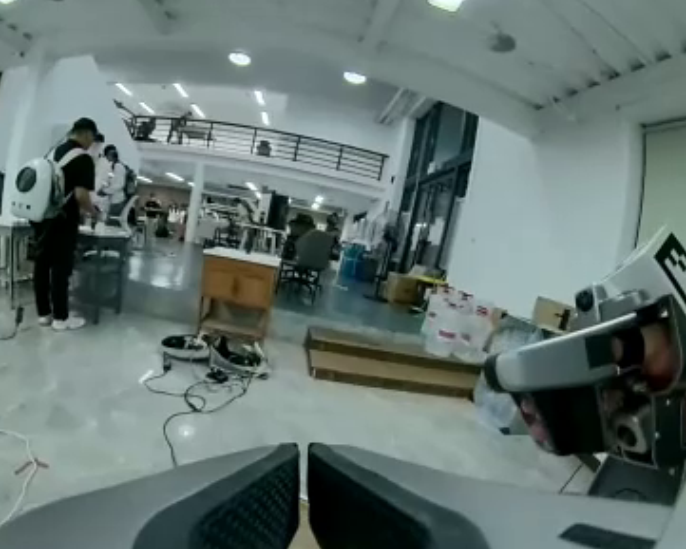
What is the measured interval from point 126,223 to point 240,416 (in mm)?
3134

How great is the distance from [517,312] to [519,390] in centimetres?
314.7

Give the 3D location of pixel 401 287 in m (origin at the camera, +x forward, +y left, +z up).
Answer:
(4.632, -0.950, -0.208)

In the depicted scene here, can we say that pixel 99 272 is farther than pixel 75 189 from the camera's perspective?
Yes

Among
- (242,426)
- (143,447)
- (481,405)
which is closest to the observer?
(143,447)

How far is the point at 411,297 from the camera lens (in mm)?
4627

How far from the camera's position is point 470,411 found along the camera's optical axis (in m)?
2.17

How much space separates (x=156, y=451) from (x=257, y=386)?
85.9cm

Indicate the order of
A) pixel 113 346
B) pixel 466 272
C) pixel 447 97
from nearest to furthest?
pixel 113 346, pixel 447 97, pixel 466 272

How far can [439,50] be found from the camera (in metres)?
2.29

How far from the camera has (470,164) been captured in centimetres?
466.9

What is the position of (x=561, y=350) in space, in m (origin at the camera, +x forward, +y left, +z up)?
(0.174, -0.152, -0.049)

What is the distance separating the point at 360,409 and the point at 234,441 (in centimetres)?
91.9

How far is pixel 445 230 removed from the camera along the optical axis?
514.9 cm

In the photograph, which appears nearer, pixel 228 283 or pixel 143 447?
pixel 143 447

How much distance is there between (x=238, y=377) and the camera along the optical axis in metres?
1.83

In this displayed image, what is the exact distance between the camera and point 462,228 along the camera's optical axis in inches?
163.63

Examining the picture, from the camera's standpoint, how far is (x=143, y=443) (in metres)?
0.98

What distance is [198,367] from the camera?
70.59 inches

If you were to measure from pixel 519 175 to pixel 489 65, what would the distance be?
130.7cm

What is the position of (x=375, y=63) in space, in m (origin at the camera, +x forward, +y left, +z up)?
(2.446, -0.354, 1.998)

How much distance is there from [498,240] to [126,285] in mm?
4201
